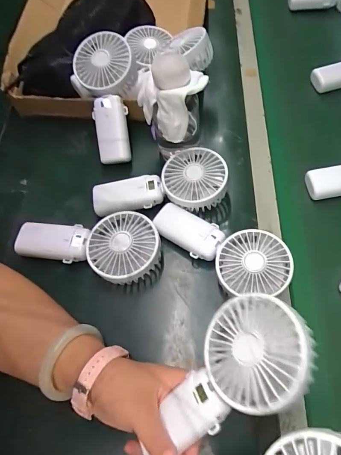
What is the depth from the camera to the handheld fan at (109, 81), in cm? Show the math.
Edge pixels: (112, 32), (102, 163)
Real span across the view ~ 19.7 cm
Apparent span = sqrt((112 - 102)**2 + (163 - 32)**2) = 131 px
Focal length ~ 330 px
Distance from the camera = focal length * real span / apparent span = 330 * 19.7 / 131 = 49.6 cm
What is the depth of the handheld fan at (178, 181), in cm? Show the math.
Edge pixels: (92, 188), (227, 181)
Real span across the view ~ 18.7 cm
Apparent span = sqrt((227 - 92)**2 + (188 - 181)**2) = 135 px
Distance from the camera = focal length * real span / apparent span = 330 * 18.7 / 135 = 45.7 cm
